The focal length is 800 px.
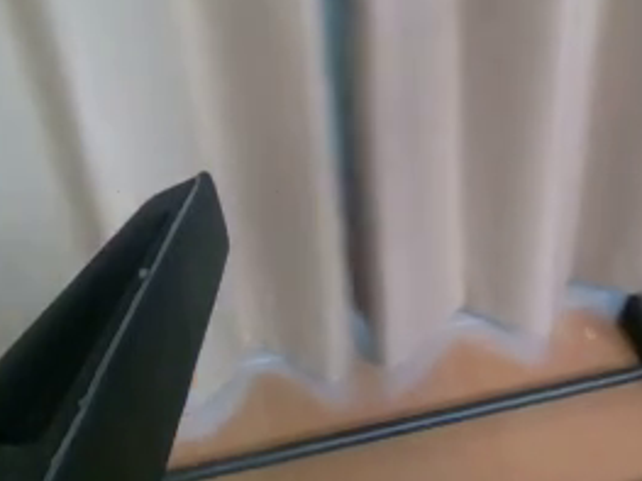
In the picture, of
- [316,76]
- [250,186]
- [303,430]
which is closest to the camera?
[316,76]

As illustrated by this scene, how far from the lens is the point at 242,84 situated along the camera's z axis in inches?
30.85

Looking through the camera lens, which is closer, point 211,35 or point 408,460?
point 211,35

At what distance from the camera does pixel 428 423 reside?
96.4cm

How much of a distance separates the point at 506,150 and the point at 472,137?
0.040 metres

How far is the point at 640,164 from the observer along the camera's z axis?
0.907 m

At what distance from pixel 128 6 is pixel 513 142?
395mm

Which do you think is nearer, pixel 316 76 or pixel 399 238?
pixel 316 76

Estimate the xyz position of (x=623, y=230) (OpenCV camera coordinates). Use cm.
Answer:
(38.9, -1.3, 98.1)

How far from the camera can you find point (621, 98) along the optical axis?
87.0 centimetres

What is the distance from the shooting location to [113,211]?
808mm

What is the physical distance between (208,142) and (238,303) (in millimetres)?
223

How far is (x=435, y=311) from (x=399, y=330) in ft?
0.202

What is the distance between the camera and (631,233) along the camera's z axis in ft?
3.207

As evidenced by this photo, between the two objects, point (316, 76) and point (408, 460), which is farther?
point (408, 460)

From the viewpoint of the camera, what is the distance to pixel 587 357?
1.014m

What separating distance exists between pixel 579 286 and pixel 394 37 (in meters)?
0.511

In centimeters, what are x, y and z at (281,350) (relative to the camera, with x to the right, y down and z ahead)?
(-4.4, 13.7, 102.8)

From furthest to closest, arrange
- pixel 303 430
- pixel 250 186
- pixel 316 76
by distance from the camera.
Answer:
pixel 303 430 → pixel 250 186 → pixel 316 76

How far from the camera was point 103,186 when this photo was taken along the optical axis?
0.788 meters

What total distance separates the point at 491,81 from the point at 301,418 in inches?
18.80

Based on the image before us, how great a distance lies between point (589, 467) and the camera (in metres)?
0.892

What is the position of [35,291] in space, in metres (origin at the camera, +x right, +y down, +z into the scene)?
(-0.302, 0.055, 0.935)
